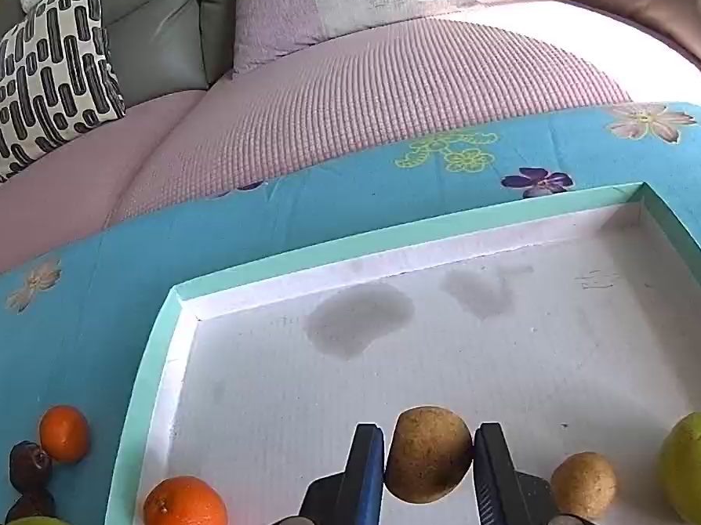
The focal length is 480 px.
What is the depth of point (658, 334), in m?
0.216
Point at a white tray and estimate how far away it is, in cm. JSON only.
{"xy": [571, 329], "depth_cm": 22.9}
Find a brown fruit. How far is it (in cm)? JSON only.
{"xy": [431, 446], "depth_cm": 11.7}
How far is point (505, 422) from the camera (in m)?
0.203
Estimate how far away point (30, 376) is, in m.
0.294
